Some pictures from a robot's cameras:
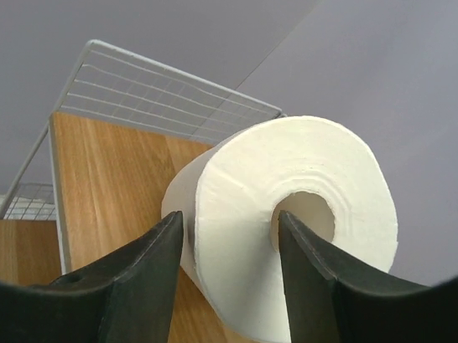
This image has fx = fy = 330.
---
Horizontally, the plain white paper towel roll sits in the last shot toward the right.
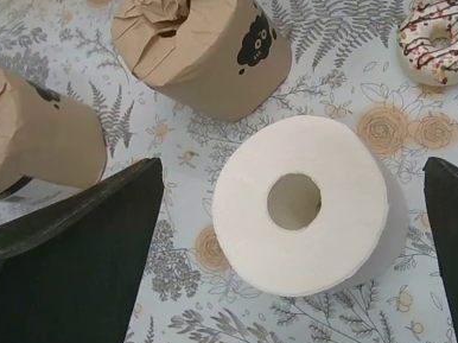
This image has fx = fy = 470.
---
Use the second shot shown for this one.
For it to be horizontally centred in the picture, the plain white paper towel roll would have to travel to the left.
